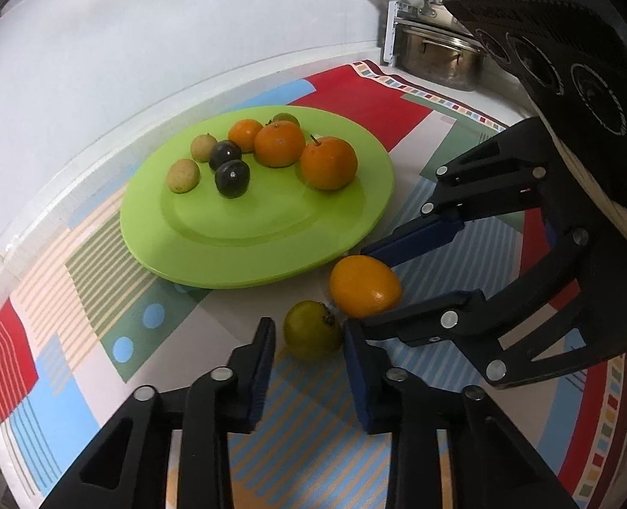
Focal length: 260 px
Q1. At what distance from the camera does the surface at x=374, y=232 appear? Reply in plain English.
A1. The surface at x=374, y=232 appears at a camera distance of 17.3 centimeters.

